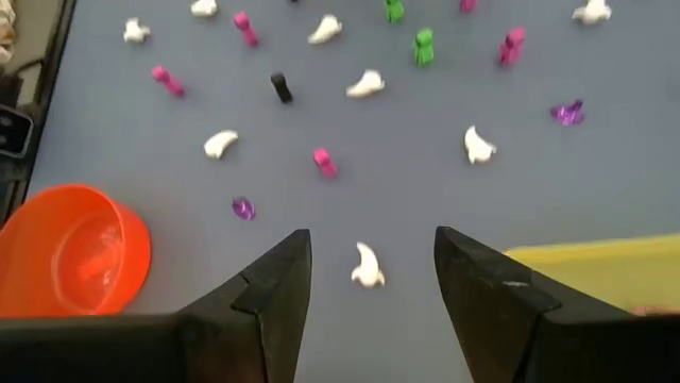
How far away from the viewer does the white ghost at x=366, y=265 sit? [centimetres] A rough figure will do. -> about 26 cm
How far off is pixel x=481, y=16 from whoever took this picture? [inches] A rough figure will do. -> about 12 in
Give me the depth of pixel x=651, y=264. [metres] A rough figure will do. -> about 0.24 m
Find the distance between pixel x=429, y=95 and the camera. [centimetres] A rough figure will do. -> about 30 cm
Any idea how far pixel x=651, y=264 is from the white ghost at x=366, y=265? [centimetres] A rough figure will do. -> about 20 cm
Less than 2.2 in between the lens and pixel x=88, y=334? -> yes
